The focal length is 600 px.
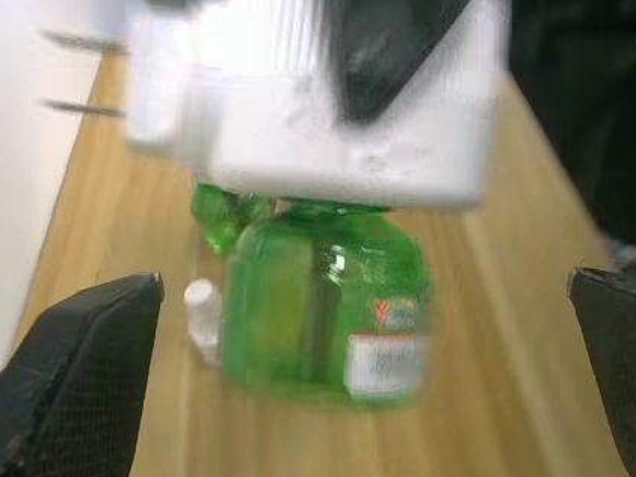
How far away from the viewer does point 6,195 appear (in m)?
0.322

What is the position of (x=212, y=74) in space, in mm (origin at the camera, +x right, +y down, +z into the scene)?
(-16, -25, 90)

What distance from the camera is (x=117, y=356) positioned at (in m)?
0.078

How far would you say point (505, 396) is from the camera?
21.0 centimetres

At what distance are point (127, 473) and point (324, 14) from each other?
0.230ft

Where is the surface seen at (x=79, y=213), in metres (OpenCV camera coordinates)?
(-0.141, -0.015, 0.350)

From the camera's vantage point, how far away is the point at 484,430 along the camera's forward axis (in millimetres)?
204

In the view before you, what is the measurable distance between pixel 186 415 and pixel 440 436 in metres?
0.100

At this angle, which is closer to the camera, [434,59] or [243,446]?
[434,59]

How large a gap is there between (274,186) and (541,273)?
0.176 m

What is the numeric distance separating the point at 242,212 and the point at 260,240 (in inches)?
6.07

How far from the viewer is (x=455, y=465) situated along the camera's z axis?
0.199m

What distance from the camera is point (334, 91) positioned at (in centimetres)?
8.6

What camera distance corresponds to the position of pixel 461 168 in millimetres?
86

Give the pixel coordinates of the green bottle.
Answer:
(327,316)

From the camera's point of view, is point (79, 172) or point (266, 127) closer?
point (266, 127)

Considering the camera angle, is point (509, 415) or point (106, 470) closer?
point (106, 470)

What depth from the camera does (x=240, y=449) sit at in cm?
22.3

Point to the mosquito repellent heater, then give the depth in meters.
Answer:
(334, 104), 0.086 meters
